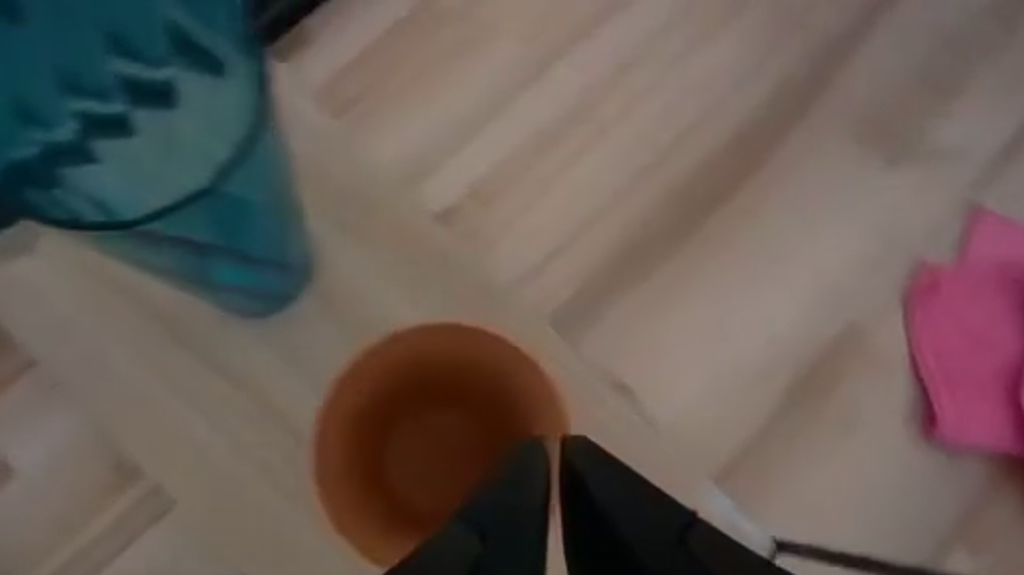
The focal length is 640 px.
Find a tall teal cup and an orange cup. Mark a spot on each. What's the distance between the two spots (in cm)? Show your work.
Tall teal cup: pixel (101, 99), depth: about 21.6 cm
Orange cup: pixel (442, 396), depth: about 21.6 cm
Difference in the image plane: about 15.5 cm
Depth difference = 21.6 - 21.6 = 0.0 cm
Straight-line distance = sqrt(difference in the image plane^2 + depth difference^2) = sqrt(15.5^2 + 0.0^2) = 15.5 cm
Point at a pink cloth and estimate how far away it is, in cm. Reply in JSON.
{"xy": [1015, 312], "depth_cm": 41.2}
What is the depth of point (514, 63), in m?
0.420
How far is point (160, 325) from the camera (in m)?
0.321
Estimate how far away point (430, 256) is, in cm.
34.2
